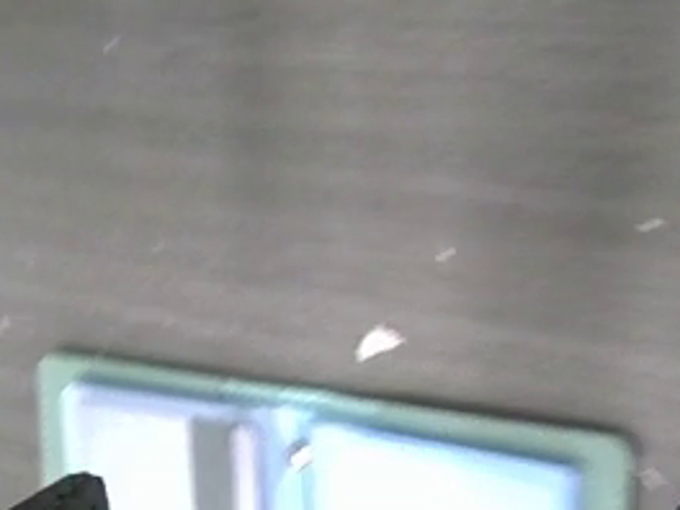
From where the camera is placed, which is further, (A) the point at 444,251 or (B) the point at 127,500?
(B) the point at 127,500

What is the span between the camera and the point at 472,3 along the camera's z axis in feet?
0.760

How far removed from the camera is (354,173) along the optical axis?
251mm

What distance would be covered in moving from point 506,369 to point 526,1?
0.076 m

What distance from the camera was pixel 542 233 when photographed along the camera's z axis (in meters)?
0.230

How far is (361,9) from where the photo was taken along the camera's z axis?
244 mm

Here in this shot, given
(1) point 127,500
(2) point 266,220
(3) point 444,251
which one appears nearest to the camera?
(3) point 444,251

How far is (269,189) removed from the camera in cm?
26.2

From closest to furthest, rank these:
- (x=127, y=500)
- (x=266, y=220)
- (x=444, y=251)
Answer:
(x=444, y=251)
(x=266, y=220)
(x=127, y=500)

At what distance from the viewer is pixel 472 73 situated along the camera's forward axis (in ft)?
0.767

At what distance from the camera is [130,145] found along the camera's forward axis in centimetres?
28.1

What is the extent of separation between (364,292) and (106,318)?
77 millimetres

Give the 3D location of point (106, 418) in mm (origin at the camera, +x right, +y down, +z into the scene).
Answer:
(-60, 43, 289)

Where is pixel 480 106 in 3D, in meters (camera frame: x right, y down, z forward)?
(0.029, -0.030, 0.234)

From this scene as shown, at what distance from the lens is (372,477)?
25.4 cm

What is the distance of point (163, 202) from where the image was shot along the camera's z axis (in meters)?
0.278

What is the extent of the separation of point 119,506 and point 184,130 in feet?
0.326

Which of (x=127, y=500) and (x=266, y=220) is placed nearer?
(x=266, y=220)

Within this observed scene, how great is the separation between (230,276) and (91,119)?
2.13 inches

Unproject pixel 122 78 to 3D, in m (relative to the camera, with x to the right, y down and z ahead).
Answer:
(-0.052, -0.042, 0.279)

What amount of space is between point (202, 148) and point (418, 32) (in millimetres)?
62
